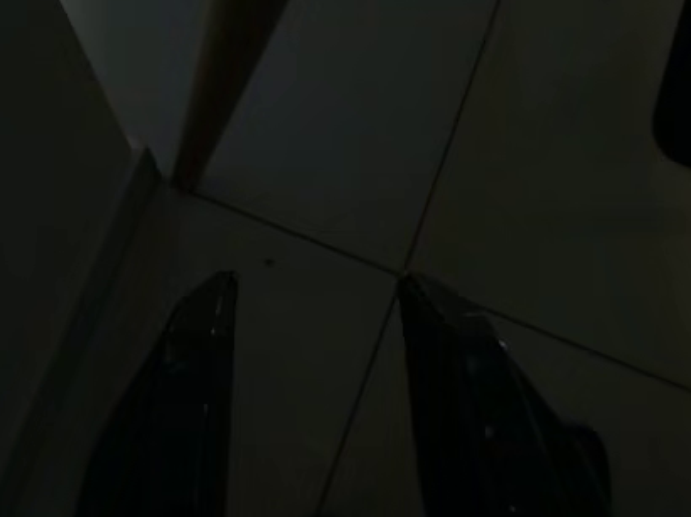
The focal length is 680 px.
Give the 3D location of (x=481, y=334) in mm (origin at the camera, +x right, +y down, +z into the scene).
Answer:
(18, 10, 92)

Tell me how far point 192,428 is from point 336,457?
2.009 ft

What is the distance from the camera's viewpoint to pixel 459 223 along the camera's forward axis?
71.5 centimetres

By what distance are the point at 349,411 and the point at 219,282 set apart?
0.588 metres

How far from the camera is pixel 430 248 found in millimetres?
707

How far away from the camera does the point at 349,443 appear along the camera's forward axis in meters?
0.665

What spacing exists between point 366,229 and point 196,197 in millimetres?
179

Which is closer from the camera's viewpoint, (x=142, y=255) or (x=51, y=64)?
(x=51, y=64)

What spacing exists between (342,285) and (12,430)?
1.095 feet

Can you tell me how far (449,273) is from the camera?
0.704 m

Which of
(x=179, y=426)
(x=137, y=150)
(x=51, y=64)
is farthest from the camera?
(x=137, y=150)

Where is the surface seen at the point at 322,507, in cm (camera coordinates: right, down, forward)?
(-2.3, 23.7, 65.4)

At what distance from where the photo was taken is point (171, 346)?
0.086 m

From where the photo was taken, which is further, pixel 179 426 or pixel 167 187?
pixel 167 187

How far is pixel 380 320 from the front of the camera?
687 mm

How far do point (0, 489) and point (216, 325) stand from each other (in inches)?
23.44

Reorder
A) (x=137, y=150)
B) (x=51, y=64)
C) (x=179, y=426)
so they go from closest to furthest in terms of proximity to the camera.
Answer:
1. (x=179, y=426)
2. (x=51, y=64)
3. (x=137, y=150)

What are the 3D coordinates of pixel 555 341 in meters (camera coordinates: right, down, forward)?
(0.209, 0.082, 0.708)

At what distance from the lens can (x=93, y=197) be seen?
0.568 meters

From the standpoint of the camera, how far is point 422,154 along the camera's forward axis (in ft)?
2.369

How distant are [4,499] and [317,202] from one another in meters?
0.407

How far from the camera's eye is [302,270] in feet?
2.254

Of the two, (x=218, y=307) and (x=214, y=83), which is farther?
(x=214, y=83)
